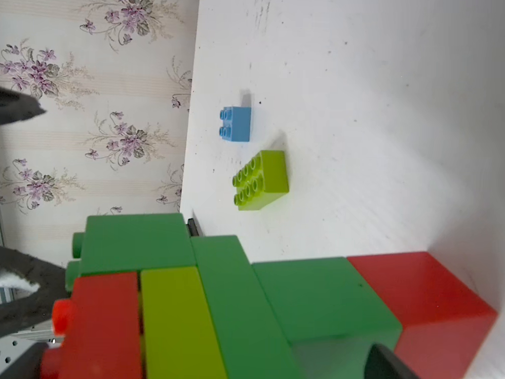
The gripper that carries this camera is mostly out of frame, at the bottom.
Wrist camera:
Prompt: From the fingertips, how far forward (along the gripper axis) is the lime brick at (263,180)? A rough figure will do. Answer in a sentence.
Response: Depth-wise, along the approach, the lime brick at (263,180) lies in front of the fingers by 16 cm.

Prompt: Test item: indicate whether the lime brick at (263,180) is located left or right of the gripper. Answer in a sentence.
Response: To bring the tool in line with the lime brick at (263,180), nudge it right.

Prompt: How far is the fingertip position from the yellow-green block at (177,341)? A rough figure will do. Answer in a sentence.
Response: Distance from the claw tips to the yellow-green block at (177,341) is estimated at 2 cm.

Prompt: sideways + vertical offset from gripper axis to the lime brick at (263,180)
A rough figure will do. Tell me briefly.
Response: Shift 4 cm to the right and 3 cm down.

